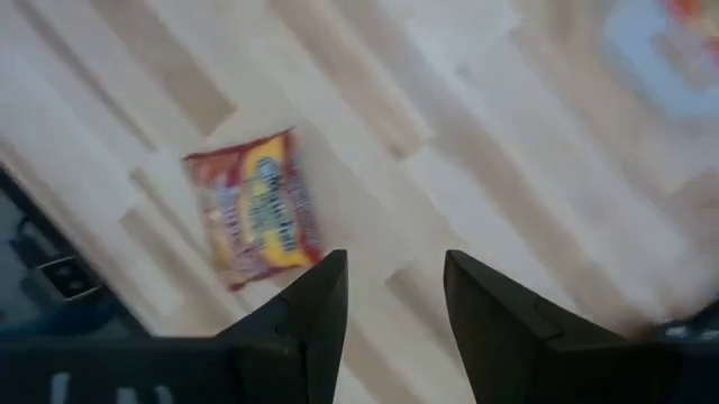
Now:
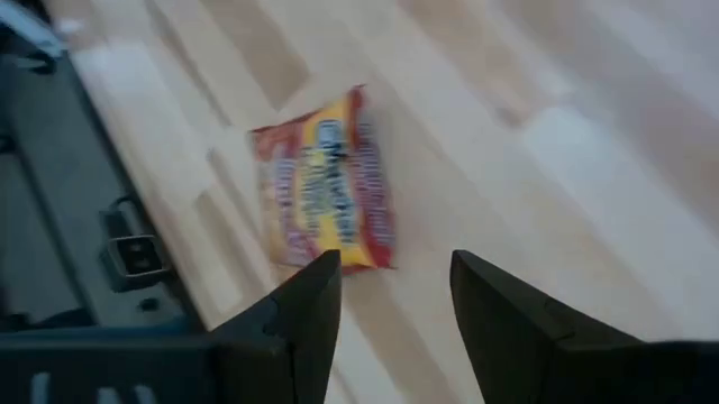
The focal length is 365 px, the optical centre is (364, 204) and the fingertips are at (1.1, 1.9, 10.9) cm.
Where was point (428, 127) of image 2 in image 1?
[341, 157]
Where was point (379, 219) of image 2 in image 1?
[309, 230]
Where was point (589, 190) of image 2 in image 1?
[449, 204]
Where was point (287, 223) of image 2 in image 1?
[235, 240]
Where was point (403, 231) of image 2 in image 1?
[325, 235]
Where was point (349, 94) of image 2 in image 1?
[283, 137]
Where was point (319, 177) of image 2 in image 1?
[263, 203]
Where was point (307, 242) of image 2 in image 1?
[257, 253]
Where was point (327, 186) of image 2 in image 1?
[270, 209]
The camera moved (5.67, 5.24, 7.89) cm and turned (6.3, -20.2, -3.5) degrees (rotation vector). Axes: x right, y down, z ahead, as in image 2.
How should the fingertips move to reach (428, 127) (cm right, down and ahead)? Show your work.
Match in image 1: (341, 157)
Lens distortion: small
With the camera's turn undone = (341, 157) rotated by (-6.3, 20.2, 3.5) degrees = (474, 199)
Shift in y = 199 − 127 = 72 px
Pixels from centre = 199 − 204 = -5 px
Depth = (focal length × move down − pixels from centre × move ahead) ÷ shift = (365 × 5.24 − (-5) × 7.89) ÷ 72 = (1912.6 − (-39.45)) ÷ 72 = 1952.05 ÷ 72 = 27.1 cm
Right of the camera = (x − centre x) × depth ÷ focal length = (428 − 364) × 27.1 ÷ 365 = 4.8 cm
Down from the camera = (y − centre y) × depth ÷ focal length = (127 − 204) × 27.1 ÷ 365 = -5.7 cm
From the fingertips = (right, down, depth) − fingertips = (4.8, -5.7, 27.1) − (1.1, 1.9, 10.9) = (3.7, -7.6, 16.2) cm
Between the fingers? no
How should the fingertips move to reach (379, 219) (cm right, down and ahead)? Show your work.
Match in image 1: (309, 230)
Lens distortion: small
With the camera's turn undone = (309, 230) rotated by (-6.3, 20.2, 3.5) degrees = (437, 272)
Shift in x = 437 − 379 = 58 px
Pixels from centre = 437 − 364 = 73 px
Depth = (focal length × move right − pixels from centre × move ahead) ÷ shift = (365 × 5.67 − 73 × 7.89) ÷ 58 = (2069.55 − 575.97) ÷ 58 = 1493.58 ÷ 58 = 25.8 cm
Right of the camera = (x − centre x) × depth ÷ focal length = (379 − 364) × 25.8 ÷ 365 = 1.1 cm
Down from the camera = (y − centre y) × depth ÷ focal length = (219 − 204) × 25.8 ÷ 365 = 1.1 cm
From the fingertips = (right, down, depth) − fingertips = (1.1, 1.1, 25.8) − (1.1, 1.9, 10.9) = (0.0, -0.8, 14.9) cm
Between the fingers? no
